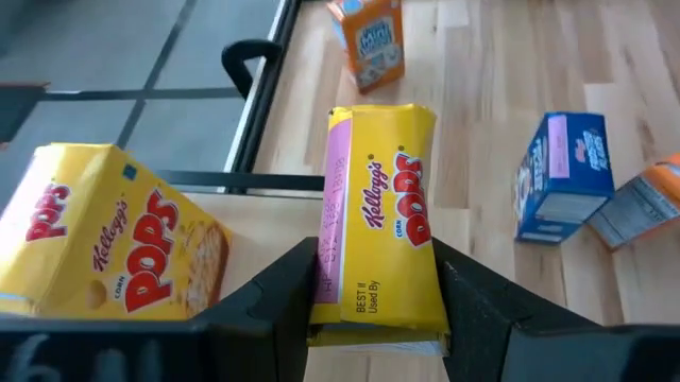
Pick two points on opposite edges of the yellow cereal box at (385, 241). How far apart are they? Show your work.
Actual span ~ 6.4 cm
Opposite edges: (378, 343), (395, 106)
Apparent span = sqrt((395 - 378)**2 + (343 - 106)**2) = 238 px
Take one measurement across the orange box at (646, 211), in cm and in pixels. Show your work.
Actual span ~ 4.3 cm
Opposite edges: (630, 180), (655, 228)
Apparent span = sqrt((655 - 630)**2 + (228 - 180)**2) = 54 px
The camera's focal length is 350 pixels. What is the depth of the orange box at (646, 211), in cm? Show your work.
Depth = focal length * actual span / apparent span = 350 * 4.3 / 54 = 27.9 cm
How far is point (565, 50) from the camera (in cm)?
44.6
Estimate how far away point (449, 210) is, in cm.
38.7
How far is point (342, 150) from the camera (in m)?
0.098
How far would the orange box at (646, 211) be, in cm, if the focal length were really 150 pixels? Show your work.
Depth = focal length * actual span / apparent span = 150 * 4.3 / 54 = 11.9 cm
